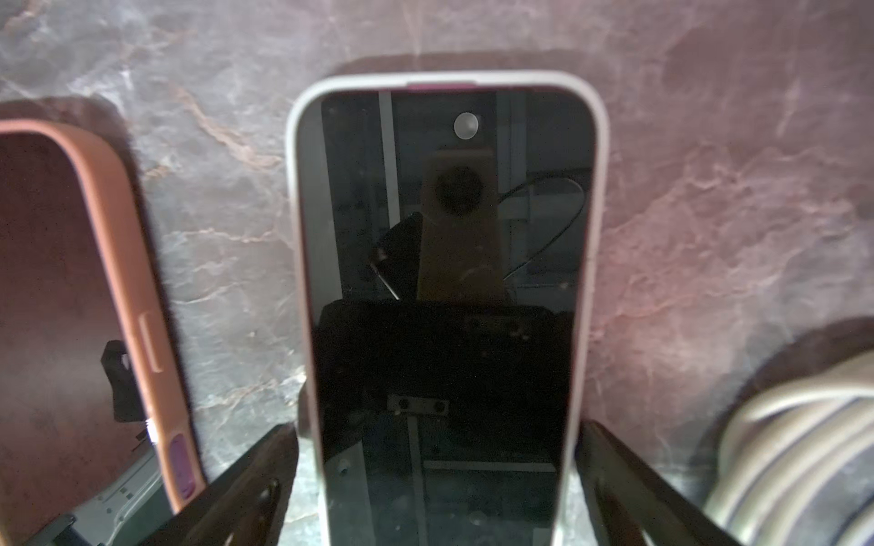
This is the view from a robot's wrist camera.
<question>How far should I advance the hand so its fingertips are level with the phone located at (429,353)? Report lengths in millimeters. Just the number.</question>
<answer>5</answer>
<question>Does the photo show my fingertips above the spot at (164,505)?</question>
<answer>yes</answer>
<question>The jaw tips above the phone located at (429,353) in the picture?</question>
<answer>no</answer>
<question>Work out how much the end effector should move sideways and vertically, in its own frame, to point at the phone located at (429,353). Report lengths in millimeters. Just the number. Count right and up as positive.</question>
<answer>(-1, 29)</answer>
